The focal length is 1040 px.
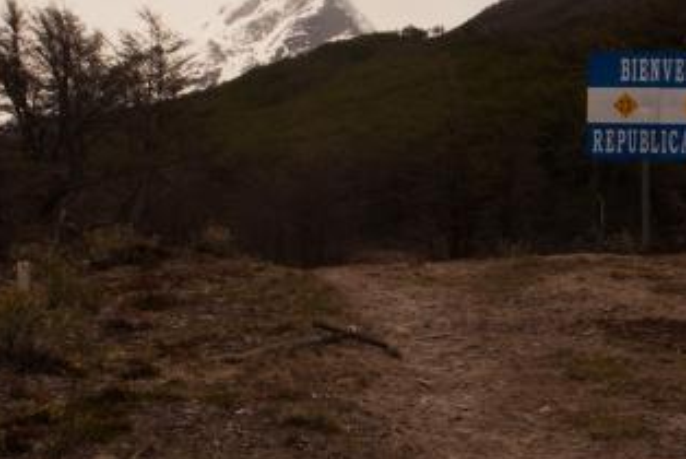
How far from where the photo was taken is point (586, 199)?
36927mm

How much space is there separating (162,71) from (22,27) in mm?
4080

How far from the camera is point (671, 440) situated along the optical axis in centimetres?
595

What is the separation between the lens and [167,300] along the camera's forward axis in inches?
394

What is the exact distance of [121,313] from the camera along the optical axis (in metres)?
9.47

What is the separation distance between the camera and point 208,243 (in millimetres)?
14643

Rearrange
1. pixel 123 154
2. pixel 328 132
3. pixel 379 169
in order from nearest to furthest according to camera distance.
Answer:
pixel 123 154 < pixel 379 169 < pixel 328 132

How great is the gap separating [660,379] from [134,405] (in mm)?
3524

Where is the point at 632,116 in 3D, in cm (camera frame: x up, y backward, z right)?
(157, -1456, 402)

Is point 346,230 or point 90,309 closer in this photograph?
point 90,309

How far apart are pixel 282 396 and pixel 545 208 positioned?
28022 millimetres

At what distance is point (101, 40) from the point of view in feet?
97.2

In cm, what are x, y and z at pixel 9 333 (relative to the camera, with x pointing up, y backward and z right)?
(-72, -714, -230)

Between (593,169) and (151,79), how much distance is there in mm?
16541

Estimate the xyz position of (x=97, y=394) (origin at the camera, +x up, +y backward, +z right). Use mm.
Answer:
(-1009, -6397, -1510)

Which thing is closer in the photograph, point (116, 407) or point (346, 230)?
point (116, 407)

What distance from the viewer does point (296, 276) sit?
1178 centimetres

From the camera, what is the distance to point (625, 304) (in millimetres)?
9793

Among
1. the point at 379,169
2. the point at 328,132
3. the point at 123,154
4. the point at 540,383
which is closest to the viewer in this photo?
the point at 540,383

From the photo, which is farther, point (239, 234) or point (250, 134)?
point (250, 134)

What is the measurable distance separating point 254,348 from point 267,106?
6778 centimetres

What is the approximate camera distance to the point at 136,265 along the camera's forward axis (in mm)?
12701

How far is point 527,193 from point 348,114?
31.4 metres
